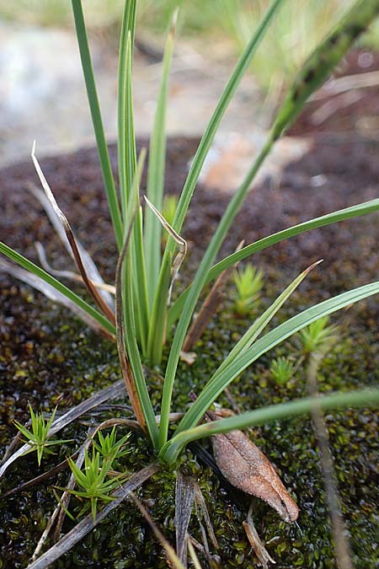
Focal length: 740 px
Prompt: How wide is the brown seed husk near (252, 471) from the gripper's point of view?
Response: The real width of the brown seed husk near (252, 471) is roughly 8 millimetres.

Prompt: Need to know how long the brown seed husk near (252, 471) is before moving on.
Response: The longest side of the brown seed husk near (252, 471) is approximately 26 millimetres.

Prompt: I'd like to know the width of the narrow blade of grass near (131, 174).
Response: To fit around the narrow blade of grass near (131, 174), the fingers should spread 3 millimetres.

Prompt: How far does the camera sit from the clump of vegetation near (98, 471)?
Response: The clump of vegetation near (98, 471) sits 139 millimetres from the camera.

